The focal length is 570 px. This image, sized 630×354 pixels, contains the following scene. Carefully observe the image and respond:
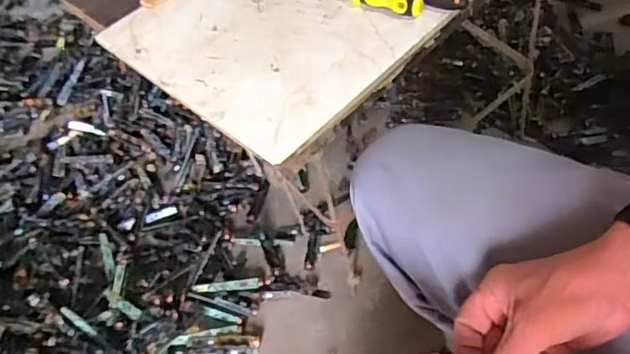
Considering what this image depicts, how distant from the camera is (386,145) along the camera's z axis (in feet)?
1.611

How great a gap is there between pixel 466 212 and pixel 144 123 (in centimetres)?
82.8

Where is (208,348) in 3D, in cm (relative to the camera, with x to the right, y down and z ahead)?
(-15.5, 25.4, 88.8)

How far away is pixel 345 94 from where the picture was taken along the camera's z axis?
1.747 ft

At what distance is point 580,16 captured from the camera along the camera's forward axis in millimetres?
1090

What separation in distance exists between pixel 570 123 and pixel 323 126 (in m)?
0.643

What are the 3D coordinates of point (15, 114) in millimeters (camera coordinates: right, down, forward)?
(-590, -127, 1234)

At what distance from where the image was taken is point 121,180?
43.30 inches

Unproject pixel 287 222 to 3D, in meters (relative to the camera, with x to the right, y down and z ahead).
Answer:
(-0.043, 0.079, 1.016)

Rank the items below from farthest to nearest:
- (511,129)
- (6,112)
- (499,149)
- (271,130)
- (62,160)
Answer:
(6,112) > (62,160) > (511,129) > (271,130) > (499,149)

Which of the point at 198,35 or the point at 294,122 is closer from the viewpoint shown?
the point at 294,122

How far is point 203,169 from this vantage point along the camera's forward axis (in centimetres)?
107.6

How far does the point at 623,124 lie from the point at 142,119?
2.882 feet

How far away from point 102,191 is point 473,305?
33.62 inches

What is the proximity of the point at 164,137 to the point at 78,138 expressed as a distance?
0.496 feet

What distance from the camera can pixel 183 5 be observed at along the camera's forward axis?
64.8cm

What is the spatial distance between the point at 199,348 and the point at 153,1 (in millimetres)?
503

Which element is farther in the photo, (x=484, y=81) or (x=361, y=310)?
(x=484, y=81)

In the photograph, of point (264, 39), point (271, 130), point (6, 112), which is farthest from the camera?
point (6, 112)

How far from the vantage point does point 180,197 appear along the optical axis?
1059 mm

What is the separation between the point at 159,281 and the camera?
0.940 meters

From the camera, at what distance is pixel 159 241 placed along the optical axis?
1019 mm

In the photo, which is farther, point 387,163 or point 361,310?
point 361,310
